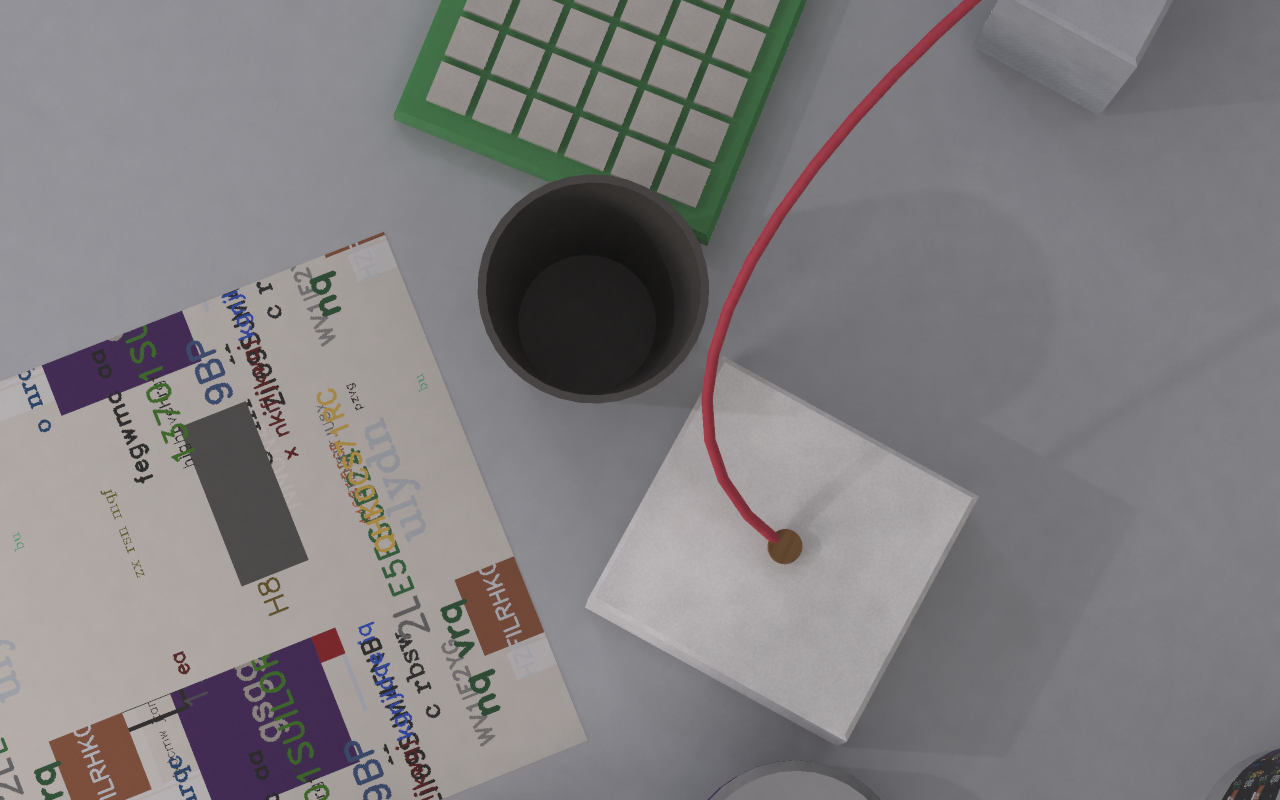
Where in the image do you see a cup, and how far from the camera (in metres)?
(593, 288), 1.585 metres

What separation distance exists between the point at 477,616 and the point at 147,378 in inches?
6.12

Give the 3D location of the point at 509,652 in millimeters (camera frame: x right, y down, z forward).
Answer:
(-50, 96, 1570)

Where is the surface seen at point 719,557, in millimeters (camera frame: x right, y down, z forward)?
(29, 58, 1533)

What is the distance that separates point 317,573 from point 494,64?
206 mm

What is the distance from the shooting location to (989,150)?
63.05 inches

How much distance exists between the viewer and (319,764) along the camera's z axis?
5.124ft

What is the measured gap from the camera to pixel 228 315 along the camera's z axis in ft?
5.19

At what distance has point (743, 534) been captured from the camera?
5.035 ft

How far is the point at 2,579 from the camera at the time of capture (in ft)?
5.14

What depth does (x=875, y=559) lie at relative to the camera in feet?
5.04

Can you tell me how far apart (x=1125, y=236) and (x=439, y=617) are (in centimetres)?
30.3

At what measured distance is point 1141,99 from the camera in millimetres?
1606

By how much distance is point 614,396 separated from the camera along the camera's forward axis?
1.49 metres

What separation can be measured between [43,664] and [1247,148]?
50.4 centimetres
